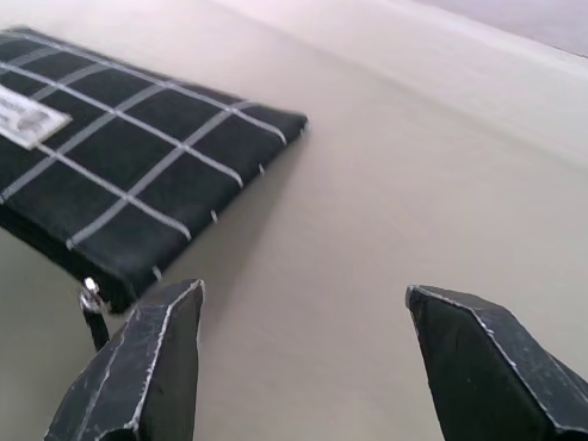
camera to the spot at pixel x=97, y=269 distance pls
Roughly 0.159m
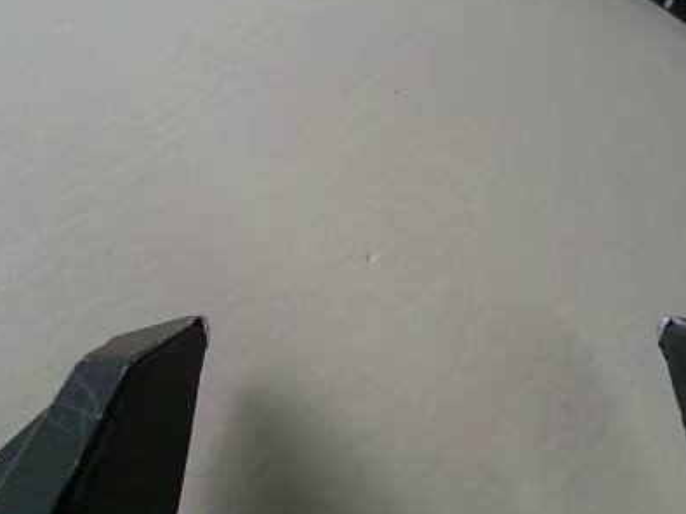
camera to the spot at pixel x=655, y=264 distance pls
Roughly 0.144m
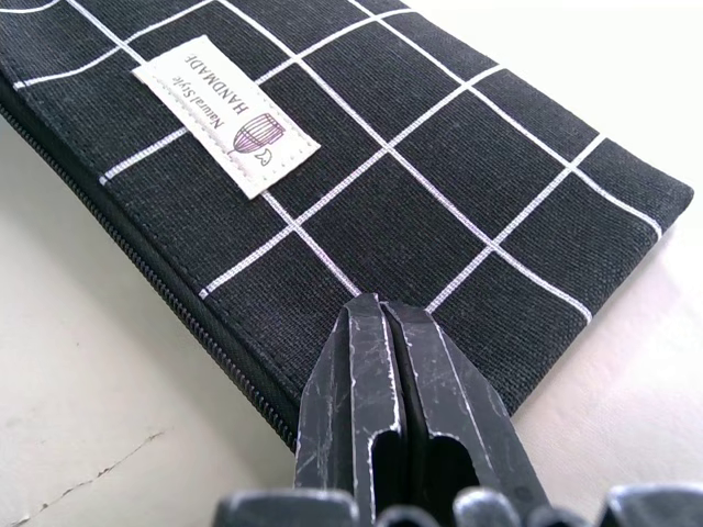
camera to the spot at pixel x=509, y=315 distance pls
Roughly 0.102m
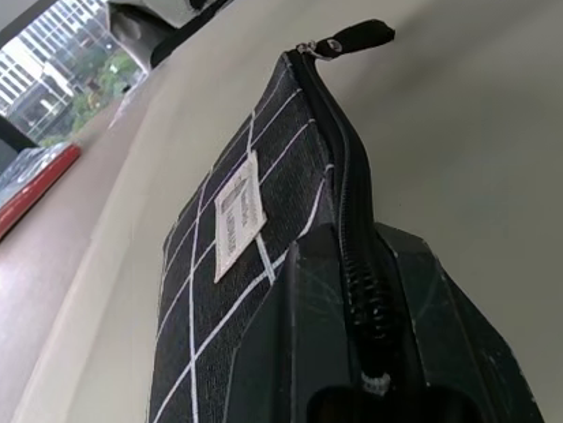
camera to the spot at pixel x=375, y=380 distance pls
Roughly 0.066m
